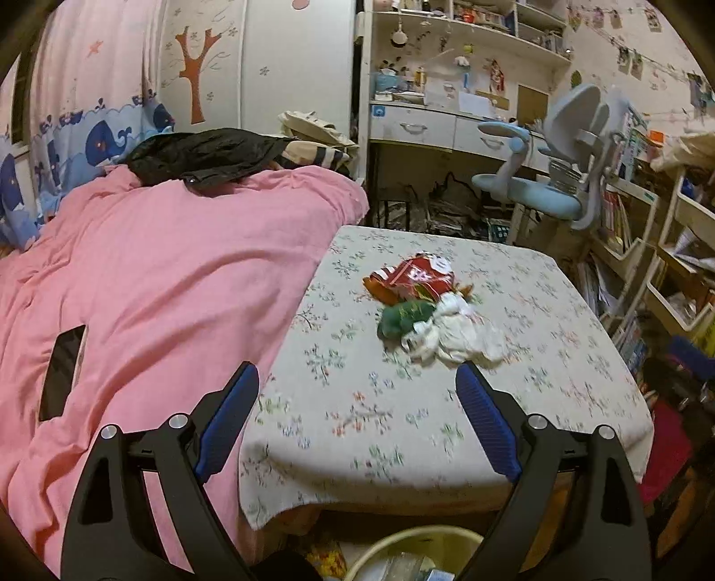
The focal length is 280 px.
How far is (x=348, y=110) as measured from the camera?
3.489ft

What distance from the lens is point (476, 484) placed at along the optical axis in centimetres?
17.6

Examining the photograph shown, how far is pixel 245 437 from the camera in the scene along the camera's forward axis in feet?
0.641

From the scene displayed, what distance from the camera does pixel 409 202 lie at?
1.528m

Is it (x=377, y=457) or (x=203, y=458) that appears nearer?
(x=203, y=458)

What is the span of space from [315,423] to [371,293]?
0.691 ft

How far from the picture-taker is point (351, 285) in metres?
0.398

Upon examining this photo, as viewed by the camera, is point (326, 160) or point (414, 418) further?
point (326, 160)

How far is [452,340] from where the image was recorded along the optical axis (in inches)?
11.15

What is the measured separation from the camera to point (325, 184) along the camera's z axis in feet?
2.352

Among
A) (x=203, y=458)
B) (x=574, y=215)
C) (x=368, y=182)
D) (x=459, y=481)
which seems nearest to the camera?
(x=203, y=458)

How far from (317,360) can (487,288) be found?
0.300 meters

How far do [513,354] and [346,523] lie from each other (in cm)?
40.7

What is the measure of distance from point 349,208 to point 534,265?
1.502 feet

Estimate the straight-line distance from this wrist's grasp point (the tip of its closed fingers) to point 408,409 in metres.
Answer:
0.132

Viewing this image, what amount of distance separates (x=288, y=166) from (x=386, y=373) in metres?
0.721

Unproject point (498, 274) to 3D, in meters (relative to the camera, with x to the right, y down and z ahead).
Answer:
(0.259, -0.030, 0.454)

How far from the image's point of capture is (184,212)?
44.8 centimetres

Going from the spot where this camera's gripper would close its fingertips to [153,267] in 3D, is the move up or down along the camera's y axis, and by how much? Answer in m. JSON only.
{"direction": "up", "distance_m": 0.065}

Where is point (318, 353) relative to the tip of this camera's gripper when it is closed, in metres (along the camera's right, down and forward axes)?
(-0.038, 0.030, 0.153)

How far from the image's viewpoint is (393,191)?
67.03 inches

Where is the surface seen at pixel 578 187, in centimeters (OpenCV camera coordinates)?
(71.7, -33.5, 62.4)

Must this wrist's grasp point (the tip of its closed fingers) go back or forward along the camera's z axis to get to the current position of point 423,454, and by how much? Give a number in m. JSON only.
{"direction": "forward", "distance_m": 0.061}

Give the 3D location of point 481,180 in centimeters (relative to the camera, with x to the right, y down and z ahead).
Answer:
(42.4, -37.1, 80.7)

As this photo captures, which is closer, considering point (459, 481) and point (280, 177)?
point (459, 481)

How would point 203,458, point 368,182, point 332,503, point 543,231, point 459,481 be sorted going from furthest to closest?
point 368,182 → point 543,231 → point 332,503 → point 459,481 → point 203,458

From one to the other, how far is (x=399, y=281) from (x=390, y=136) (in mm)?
1071
